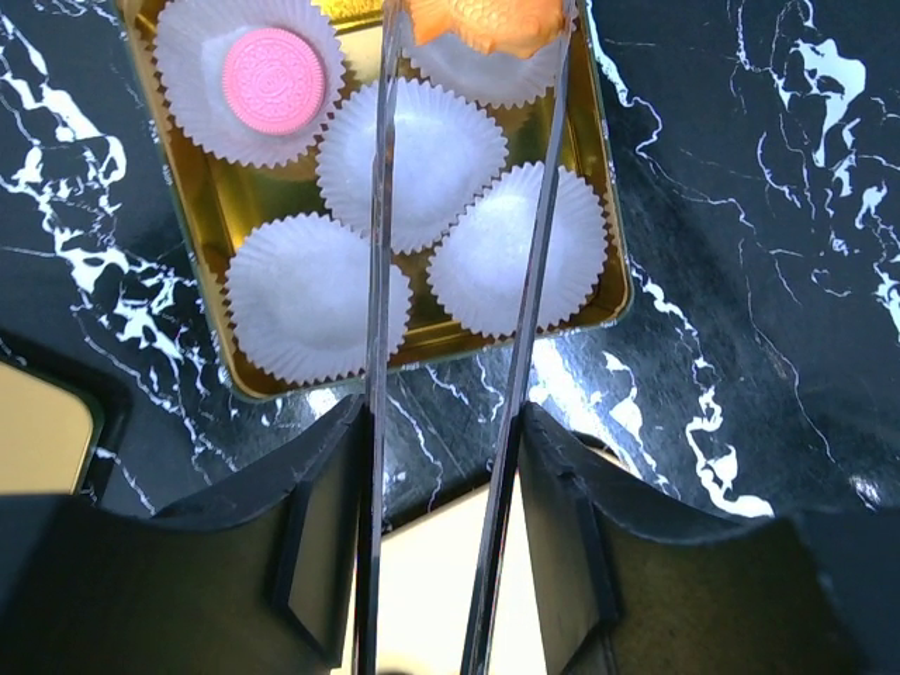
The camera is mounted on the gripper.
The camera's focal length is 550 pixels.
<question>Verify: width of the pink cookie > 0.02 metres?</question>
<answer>yes</answer>
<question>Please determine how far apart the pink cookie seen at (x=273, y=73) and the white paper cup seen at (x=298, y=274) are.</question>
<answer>0.087 metres</answer>
